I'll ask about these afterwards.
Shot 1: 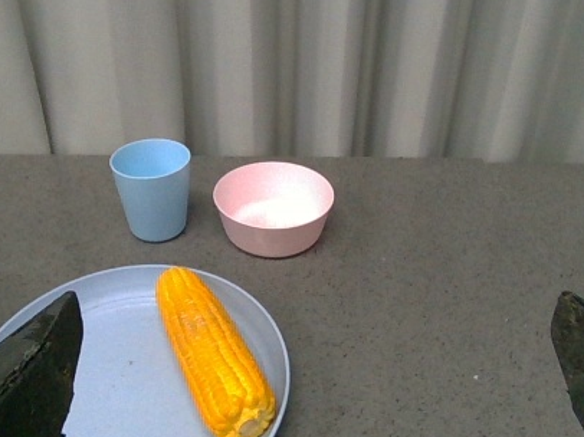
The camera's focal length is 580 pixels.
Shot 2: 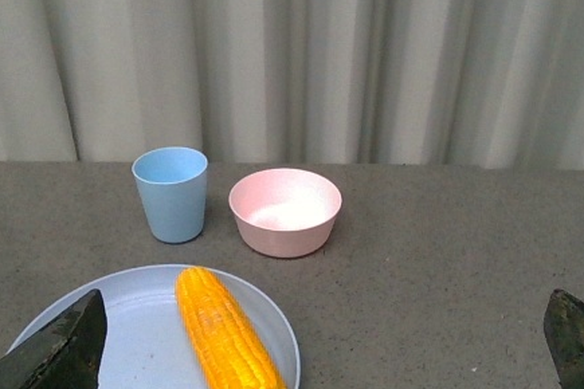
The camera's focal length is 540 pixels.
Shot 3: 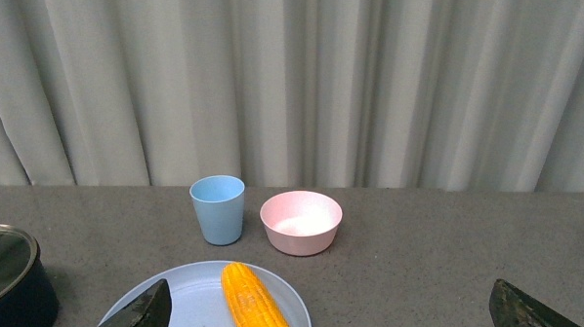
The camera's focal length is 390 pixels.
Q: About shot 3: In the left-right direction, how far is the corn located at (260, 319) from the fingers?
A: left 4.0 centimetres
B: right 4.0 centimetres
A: A
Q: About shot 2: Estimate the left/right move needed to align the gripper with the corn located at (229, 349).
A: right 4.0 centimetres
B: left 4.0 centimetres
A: B
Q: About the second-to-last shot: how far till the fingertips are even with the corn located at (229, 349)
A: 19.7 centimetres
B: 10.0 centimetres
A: A
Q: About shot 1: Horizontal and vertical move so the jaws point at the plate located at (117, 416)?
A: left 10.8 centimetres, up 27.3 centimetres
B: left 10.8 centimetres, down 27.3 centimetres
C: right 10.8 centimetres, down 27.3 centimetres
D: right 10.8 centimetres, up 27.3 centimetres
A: B
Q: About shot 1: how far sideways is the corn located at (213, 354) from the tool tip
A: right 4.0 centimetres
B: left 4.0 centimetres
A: B
